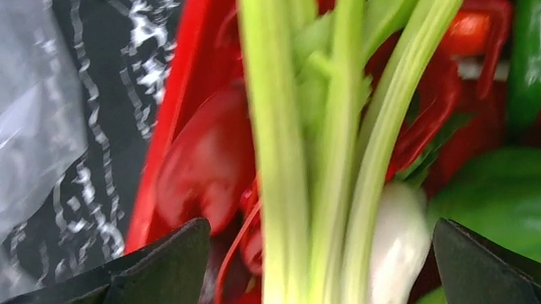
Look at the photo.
If we want the leek at (301, 233) and the green pepper at (532, 203) less likely to touch, which way should the green pepper at (532, 203) be nudged sideways in the picture, left or right?
right
If this photo were rotated a quarter turn counterclockwise, would the green pepper at (532, 203) end up above or below the leek at (301, 233)?
above
